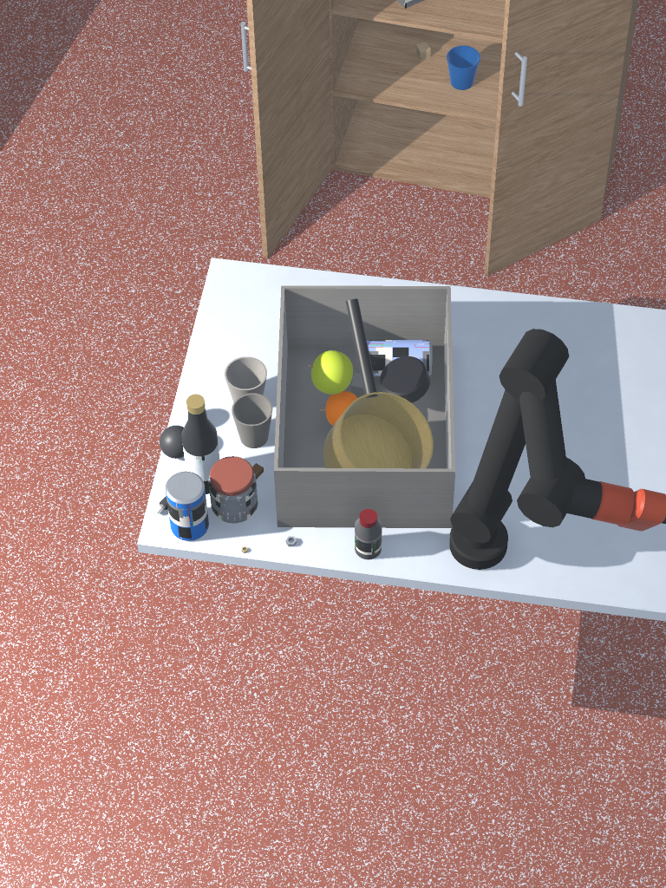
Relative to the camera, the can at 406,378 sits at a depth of 343 centimetres.
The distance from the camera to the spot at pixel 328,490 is 326 centimetres.
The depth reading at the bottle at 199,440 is 327 centimetres.
